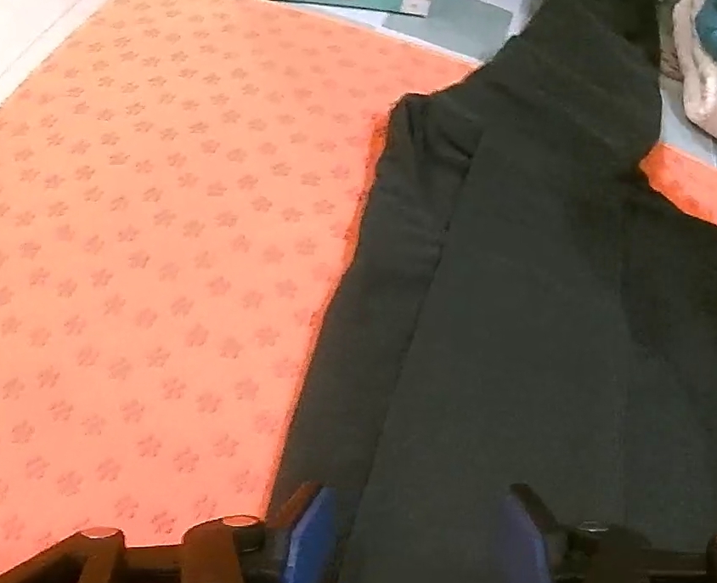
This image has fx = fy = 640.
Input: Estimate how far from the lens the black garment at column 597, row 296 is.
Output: 34.6 centimetres
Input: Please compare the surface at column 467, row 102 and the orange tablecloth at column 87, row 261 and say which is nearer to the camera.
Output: the orange tablecloth at column 87, row 261
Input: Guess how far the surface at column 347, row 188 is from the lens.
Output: 36.3 centimetres
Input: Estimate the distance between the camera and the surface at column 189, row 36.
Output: 41.6 centimetres
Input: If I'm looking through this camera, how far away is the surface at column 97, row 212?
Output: 32.3 centimetres
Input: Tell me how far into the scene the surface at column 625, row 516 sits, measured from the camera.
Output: 27.6 centimetres
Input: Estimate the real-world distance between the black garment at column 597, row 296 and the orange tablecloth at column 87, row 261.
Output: 27.8 centimetres
